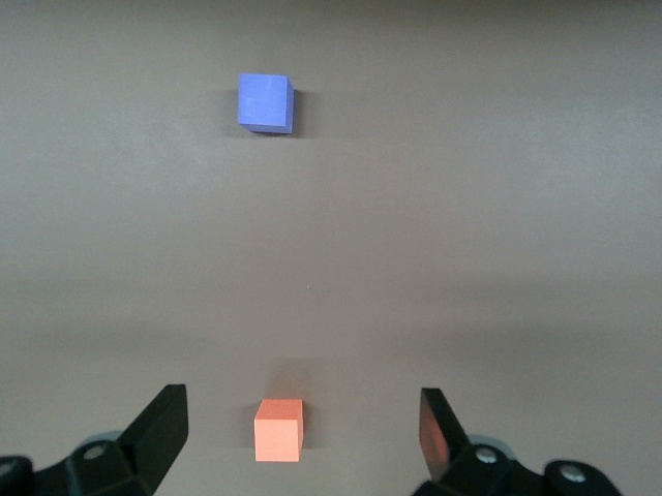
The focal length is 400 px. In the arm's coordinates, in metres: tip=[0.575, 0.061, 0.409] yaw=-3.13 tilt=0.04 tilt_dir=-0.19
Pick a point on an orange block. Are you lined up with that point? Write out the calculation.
Orange block: at (279, 417)
Spot straight below the gripper: (334, 260)
Offset right in the image ≈ -0.076 m
Offset up in the image ≈ -0.214 m
Image right, in the arm's axes = (cos(yaw), sin(yaw)) = (cos(-3.13), sin(-3.13)) = (-1.000, -0.012)
Image up, in the arm's axes = (-sin(yaw), cos(yaw)) = (0.012, -1.000)
Move = offset right * image right + offset up * image up = -0.076 * (-1.000, -0.012) + (-0.214) * (0.012, -1.000) = (0.073, 0.215) m
Goal = tip + move = (0.575, 0.061) + (0.073, 0.215) = (0.648, 0.276) m
Length of the move = sqrt(0.073^2 + 0.215^2) = 0.227 m
Lined up (within 0.02 m)? 0.227 >= 0.02, so no
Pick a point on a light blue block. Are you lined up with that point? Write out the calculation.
Light blue block: at (265, 93)
Spot straight below the gripper: (334, 260)
Offset right in the image ≈ -0.080 m
Offset up in the image ≈ 0.214 m
Image right, in the arm's axes = (cos(yaw), sin(yaw)) = (cos(-3.13), sin(-3.13)) = (-1.000, -0.012)
Image up, in the arm's axes = (-sin(yaw), cos(yaw)) = (0.012, -1.000)
Move = offset right * image right + offset up * image up = -0.080 * (-1.000, -0.012) + 0.214 * (0.012, -1.000) = (0.083, -0.213) m
Goal = tip + move = (0.575, 0.061) + (0.083, -0.213) = (0.658, -0.152) m
Length of the move = sqrt(0.083^2 + (-0.213)^2) = 0.229 m
Lined up (within 0.02 m)? 0.229 >= 0.02, so no
